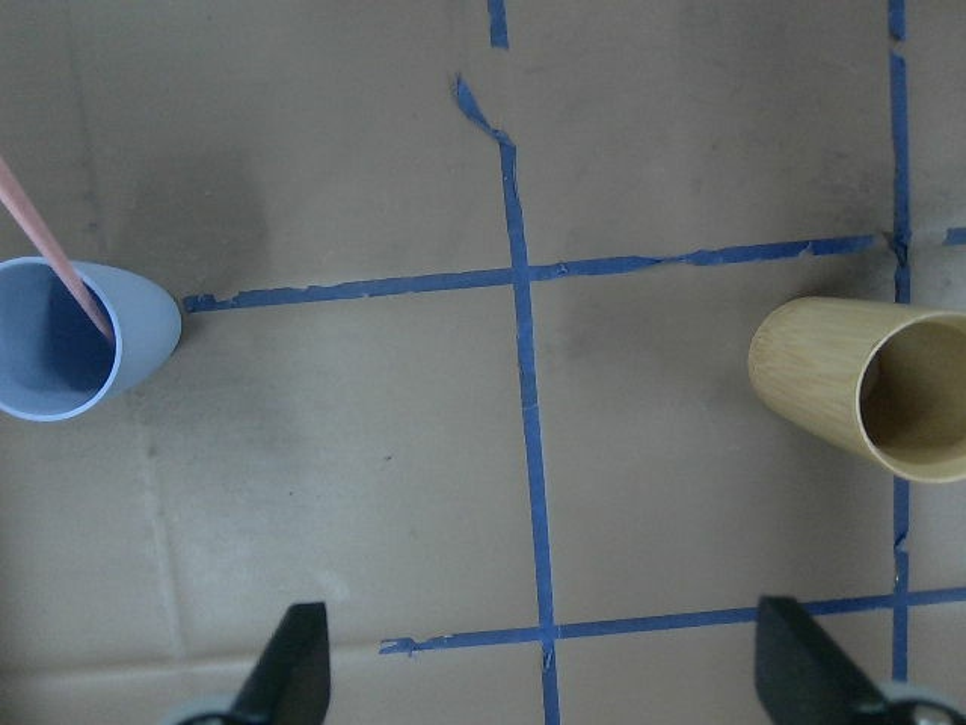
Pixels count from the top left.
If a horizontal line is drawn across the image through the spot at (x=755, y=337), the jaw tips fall below it.
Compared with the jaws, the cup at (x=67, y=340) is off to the left.
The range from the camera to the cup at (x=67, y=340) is 398 millimeters.
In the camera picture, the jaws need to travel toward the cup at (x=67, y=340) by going up.
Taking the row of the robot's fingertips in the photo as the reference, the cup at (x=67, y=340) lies above it.
